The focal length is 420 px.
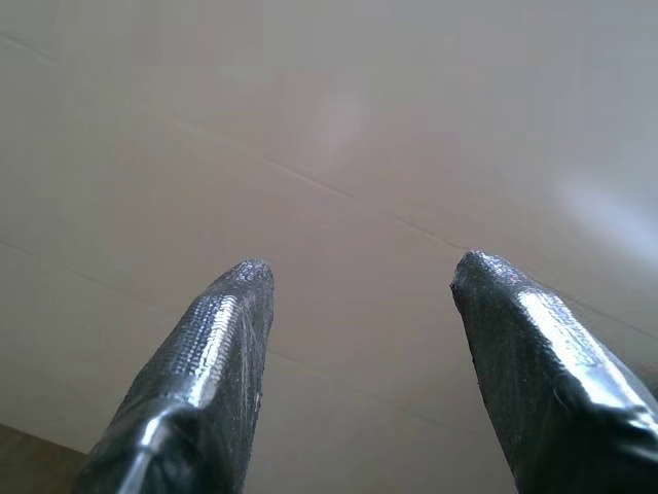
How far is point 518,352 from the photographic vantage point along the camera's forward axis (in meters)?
0.068

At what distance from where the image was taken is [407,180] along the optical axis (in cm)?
37.4

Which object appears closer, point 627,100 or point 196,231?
point 627,100

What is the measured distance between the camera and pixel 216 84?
35.5 cm

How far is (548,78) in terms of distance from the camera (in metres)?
0.313

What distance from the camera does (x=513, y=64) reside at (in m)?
0.312

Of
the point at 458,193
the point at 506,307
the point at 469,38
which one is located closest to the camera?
the point at 506,307

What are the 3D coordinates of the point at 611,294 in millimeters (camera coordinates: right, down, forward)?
(274, 51, 404)

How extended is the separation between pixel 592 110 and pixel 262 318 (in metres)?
0.338

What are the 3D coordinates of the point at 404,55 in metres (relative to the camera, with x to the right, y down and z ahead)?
(0.058, -0.144, 0.320)

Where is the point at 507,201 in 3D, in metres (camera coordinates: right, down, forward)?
(0.158, -0.036, 0.370)

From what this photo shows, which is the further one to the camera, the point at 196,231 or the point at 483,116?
the point at 196,231

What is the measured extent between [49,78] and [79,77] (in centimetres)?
3.0

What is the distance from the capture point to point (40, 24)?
352 millimetres

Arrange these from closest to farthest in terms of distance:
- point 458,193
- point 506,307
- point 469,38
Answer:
point 506,307 → point 469,38 → point 458,193

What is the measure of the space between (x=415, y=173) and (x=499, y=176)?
0.071 meters

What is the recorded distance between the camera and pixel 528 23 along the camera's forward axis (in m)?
0.297

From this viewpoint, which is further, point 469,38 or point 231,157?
point 231,157

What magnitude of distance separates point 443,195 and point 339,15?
17.1 centimetres

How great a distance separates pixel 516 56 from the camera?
30.9cm

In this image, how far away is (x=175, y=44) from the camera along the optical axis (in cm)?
34.3

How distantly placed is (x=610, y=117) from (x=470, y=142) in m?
0.103

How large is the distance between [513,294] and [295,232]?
1.164 feet
